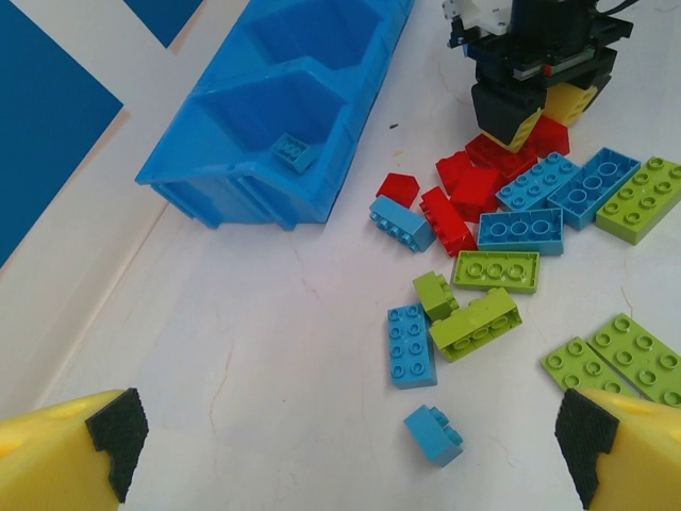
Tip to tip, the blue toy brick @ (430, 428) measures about 40mm.
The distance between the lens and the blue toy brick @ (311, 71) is 456mm.
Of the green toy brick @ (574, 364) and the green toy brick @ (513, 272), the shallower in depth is the green toy brick @ (574, 364).
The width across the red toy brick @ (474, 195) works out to 47mm.
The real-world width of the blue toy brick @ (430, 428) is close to 24mm.
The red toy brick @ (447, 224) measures 24mm across.
